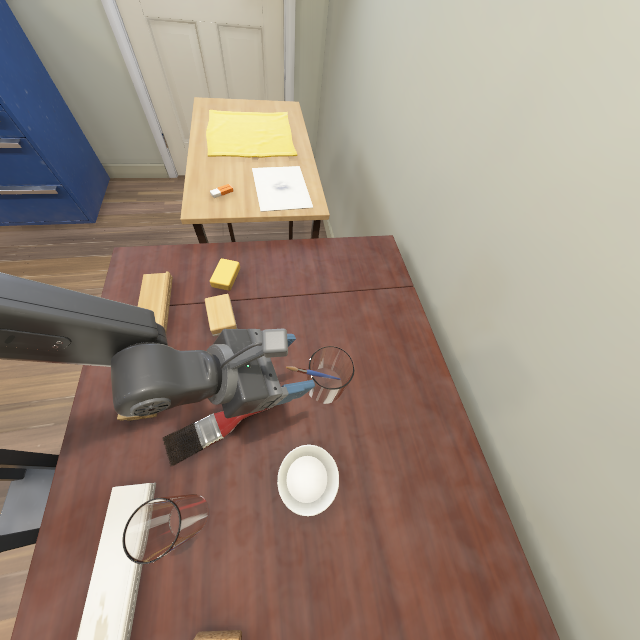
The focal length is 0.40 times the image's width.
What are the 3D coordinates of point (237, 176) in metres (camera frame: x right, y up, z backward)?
(-0.248, 0.432, -0.827)

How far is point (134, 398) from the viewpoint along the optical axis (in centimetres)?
24.1

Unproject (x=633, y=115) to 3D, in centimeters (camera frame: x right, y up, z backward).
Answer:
(36.5, 23.8, -32.0)

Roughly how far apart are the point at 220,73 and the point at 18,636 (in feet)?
7.201

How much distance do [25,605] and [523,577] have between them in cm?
76.3

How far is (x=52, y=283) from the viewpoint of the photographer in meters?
1.475

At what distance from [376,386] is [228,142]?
898 mm

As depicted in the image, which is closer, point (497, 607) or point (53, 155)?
point (497, 607)

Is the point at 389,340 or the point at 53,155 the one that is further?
the point at 53,155

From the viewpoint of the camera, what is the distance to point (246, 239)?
177.9cm

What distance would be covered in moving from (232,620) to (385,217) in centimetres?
106.3

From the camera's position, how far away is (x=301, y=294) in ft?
2.316

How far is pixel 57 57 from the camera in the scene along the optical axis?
1.404 meters

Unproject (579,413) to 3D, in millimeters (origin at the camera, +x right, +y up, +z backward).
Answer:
(386, -139, -408)

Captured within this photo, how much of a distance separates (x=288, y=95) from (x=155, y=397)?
205.2cm

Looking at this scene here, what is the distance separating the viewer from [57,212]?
161.5 cm

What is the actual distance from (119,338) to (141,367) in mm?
35

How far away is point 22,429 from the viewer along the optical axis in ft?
3.694

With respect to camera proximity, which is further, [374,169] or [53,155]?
[53,155]

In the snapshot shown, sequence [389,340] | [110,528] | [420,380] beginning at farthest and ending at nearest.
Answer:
[389,340] → [420,380] → [110,528]

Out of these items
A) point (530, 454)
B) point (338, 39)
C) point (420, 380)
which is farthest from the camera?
point (338, 39)

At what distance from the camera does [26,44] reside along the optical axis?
1.310 metres

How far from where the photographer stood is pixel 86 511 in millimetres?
446
